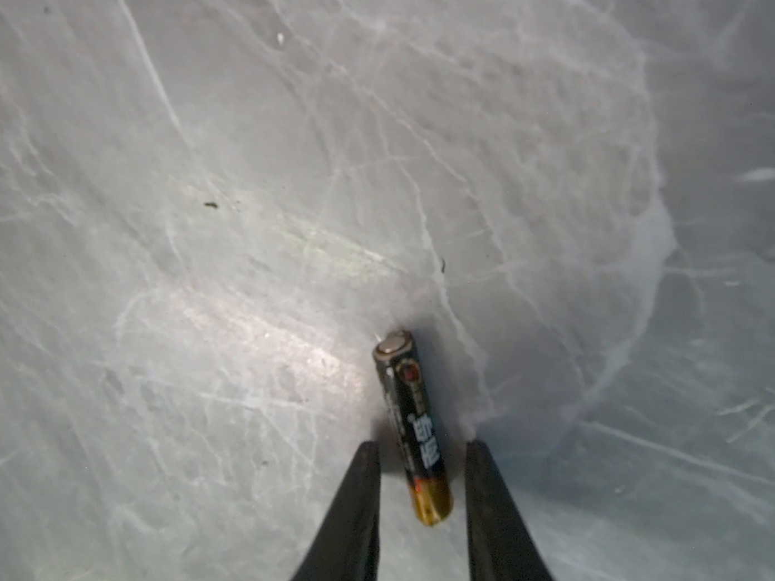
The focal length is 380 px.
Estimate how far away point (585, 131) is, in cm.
7.9
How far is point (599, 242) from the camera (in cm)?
8.3
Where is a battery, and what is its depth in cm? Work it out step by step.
Location: (398, 365)
Edges: (389, 334), (440, 521)
Span in the image = √((440 − 389)² + (521 − 334)²) = 194 px
Real span ≈ 4.5 cm
Depth = focal length × real span / span in the image = 380 × 4.5 / 194 = 8.8 cm
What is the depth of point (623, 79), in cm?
7.6
